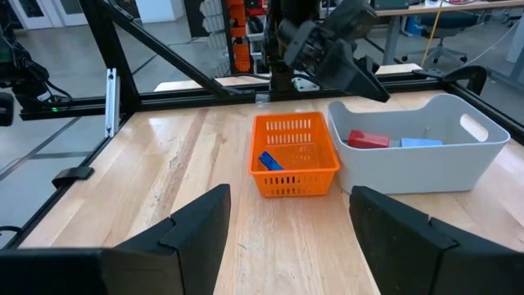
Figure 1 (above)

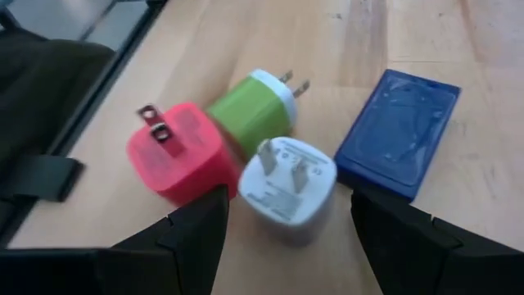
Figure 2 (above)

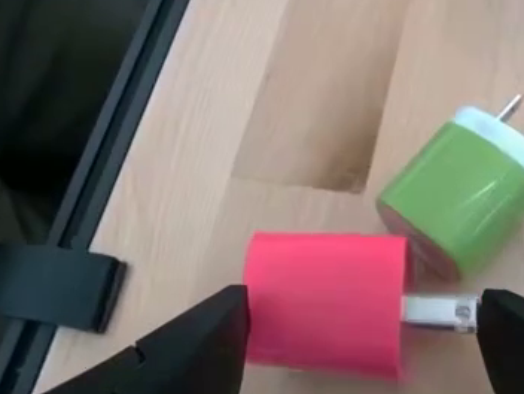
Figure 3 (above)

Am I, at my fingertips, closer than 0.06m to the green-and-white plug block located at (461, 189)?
yes
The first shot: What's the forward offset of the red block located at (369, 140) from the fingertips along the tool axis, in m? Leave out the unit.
0.27
